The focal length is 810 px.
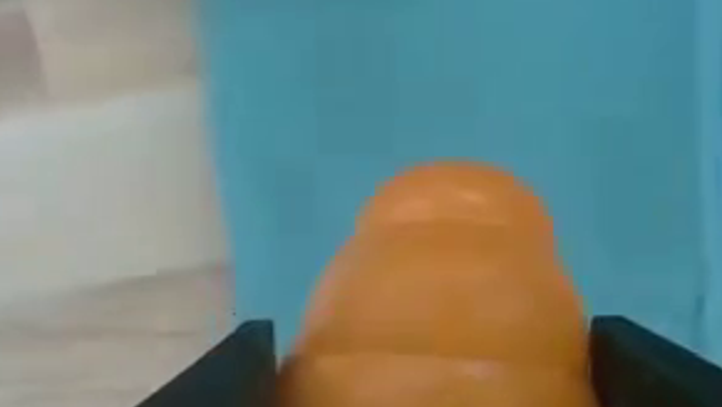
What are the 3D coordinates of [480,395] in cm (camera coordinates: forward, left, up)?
(9.1, -1.3, -2.2)

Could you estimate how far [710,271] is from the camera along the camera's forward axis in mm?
176

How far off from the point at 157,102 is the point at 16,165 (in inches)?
1.47

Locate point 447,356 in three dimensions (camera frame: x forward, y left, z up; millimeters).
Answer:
(93, -10, -18)

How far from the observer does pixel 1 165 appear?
189mm

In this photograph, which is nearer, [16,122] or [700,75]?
[700,75]

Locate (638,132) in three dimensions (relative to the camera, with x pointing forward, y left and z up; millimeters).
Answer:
(168, -58, 15)

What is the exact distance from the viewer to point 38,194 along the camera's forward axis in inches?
7.49

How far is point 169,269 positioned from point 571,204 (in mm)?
95

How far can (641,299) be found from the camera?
0.182 meters

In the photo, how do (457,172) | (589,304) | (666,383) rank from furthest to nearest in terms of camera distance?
(589,304)
(457,172)
(666,383)

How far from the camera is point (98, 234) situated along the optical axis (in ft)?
0.630

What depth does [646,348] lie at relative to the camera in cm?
9.4

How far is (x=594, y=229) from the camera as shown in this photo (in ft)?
0.584

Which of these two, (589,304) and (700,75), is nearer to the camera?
(700,75)

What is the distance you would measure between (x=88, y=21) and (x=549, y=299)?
12.9 centimetres

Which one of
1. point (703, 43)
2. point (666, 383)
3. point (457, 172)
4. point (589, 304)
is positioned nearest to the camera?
point (666, 383)

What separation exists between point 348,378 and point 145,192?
0.110 m

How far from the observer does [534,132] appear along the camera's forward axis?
17.1 cm

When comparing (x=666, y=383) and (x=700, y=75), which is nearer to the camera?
(x=666, y=383)

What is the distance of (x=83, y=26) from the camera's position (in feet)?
0.597

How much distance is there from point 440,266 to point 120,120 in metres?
0.113

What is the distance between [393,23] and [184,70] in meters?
0.052
